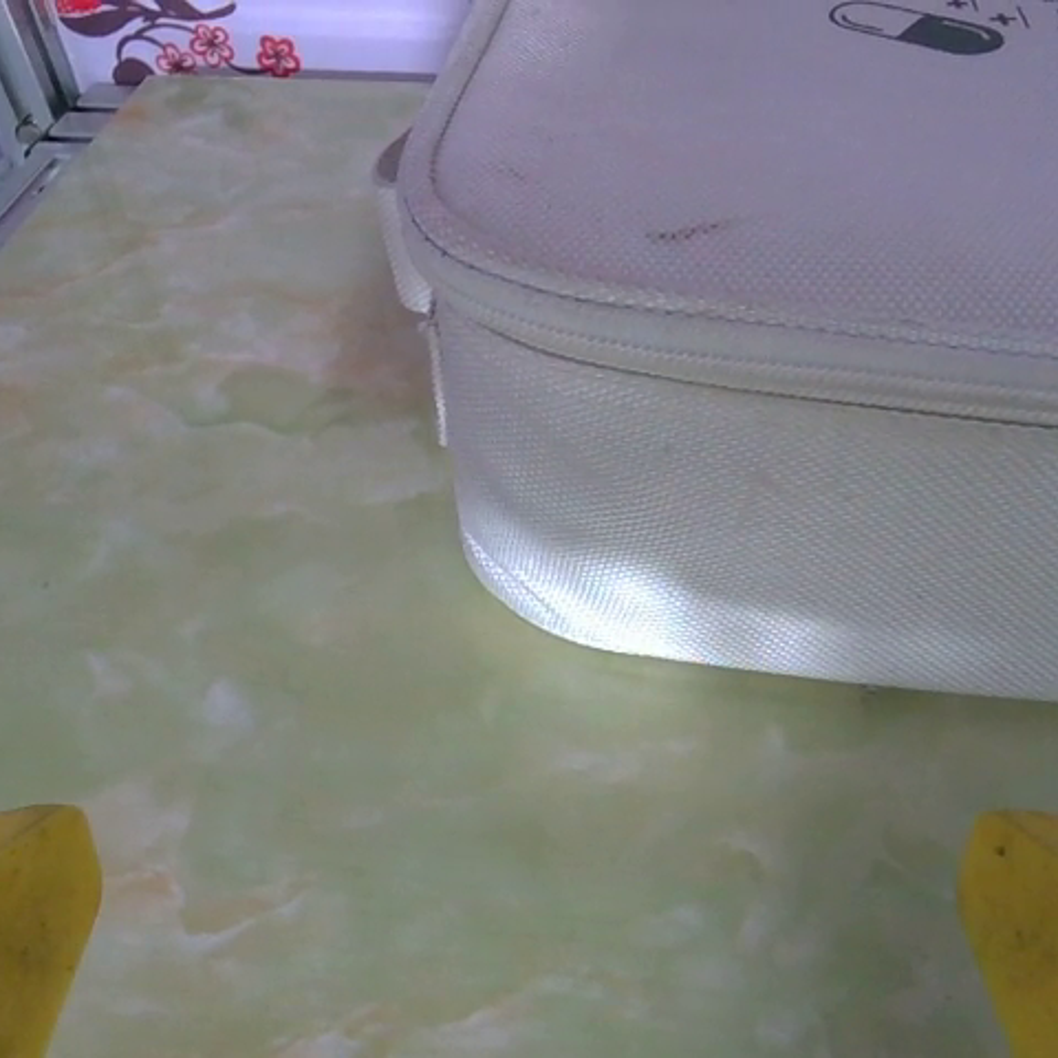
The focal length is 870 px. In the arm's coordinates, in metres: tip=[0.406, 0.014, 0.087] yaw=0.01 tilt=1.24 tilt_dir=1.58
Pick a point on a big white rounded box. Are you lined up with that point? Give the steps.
Big white rounded box: at (847, 331)
Where the gripper would land if lowered straight down: (523, 983)
Offset right in the image ≈ 0.046 m
Offset up in the image ≈ 0.063 m
Image right, in the arm's axes = (cos(yaw), sin(yaw)) = (cos(0.01), sin(0.01)) = (1.000, 0.010)
Image up, in the arm's axes = (-sin(yaw), cos(yaw)) = (-0.010, 1.000)
Move = offset right * image right + offset up * image up = 0.046 * (1.000, 0.010) + 0.063 * (-0.010, 1.000) = (0.045, 0.063) m
New position = tip + move = (0.406, 0.014) + (0.045, 0.063) = (0.451, 0.077) m
Length of the move = sqrt(0.045^2 + 0.063^2) = 0.077 m
Lined up (within 0.02 m)? 0.077 >= 0.02, so no
